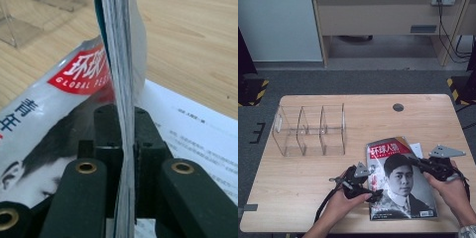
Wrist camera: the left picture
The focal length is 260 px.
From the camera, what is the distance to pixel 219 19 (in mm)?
317

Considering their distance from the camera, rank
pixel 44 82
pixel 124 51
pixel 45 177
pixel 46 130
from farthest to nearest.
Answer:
pixel 44 82 > pixel 46 130 > pixel 45 177 > pixel 124 51

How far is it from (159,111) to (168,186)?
6.30 inches

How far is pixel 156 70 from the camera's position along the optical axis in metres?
0.26

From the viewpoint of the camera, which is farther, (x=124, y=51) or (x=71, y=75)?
(x=71, y=75)

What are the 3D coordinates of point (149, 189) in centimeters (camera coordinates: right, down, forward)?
(0.9, 2.2, 8.4)

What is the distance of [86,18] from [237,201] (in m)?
0.28

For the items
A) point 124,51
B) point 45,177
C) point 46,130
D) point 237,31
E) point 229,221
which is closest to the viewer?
point 229,221

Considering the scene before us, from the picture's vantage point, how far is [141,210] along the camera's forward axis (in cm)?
8.5

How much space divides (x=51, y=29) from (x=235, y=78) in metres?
0.23

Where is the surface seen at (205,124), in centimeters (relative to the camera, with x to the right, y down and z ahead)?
(6.9, 0.4, 21.6)

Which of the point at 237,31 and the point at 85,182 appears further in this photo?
the point at 237,31

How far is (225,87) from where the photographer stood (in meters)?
0.24

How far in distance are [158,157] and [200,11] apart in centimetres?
30.6

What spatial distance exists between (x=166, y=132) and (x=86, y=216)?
165mm

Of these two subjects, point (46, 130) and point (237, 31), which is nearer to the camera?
point (46, 130)

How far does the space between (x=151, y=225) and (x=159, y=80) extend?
13.7 centimetres

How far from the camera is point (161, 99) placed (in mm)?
236

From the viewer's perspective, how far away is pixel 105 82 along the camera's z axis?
0.811 ft

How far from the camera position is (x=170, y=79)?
254 mm

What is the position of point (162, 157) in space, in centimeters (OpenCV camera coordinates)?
(1.3, 1.2, 8.3)

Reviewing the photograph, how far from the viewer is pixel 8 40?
0.32 m

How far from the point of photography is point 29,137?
0.690ft
